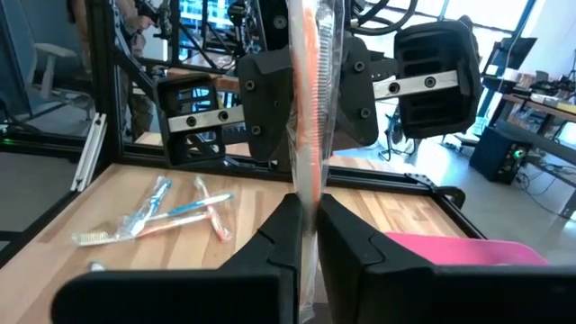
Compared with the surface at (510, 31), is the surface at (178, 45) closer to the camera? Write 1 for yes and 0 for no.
1
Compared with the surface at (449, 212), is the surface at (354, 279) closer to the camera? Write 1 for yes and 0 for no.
1
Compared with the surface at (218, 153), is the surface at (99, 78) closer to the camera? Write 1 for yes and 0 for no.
0
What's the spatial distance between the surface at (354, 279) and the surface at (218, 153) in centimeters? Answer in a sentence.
That's roughly 14.4 centimetres.
